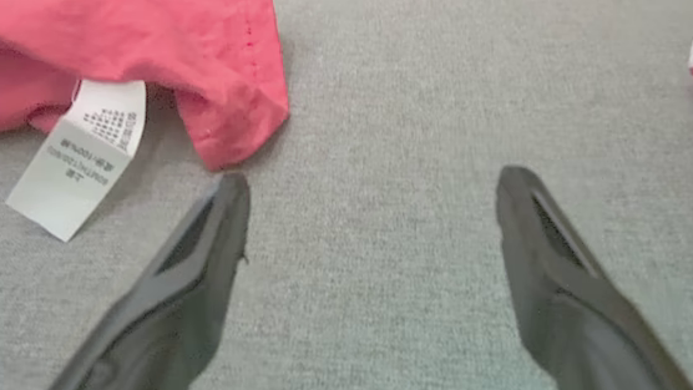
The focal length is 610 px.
(1) How much is the width of the label located at (94,137)? Reply in plain English.
Solution: A grasp on the label located at (94,137) requires a jaw opening of about 1.0 inches.
(2) Guess the length of the label located at (94,137). Reply in plain English.
Solution: Taking its longest dimension, the label located at (94,137) measures about 2.2 inches.
(3) Estimate the camera's range to the label located at (94,137). Reply in plain English.
Solution: From where the picture was taken, the label located at (94,137) is about 7.8 inches away.
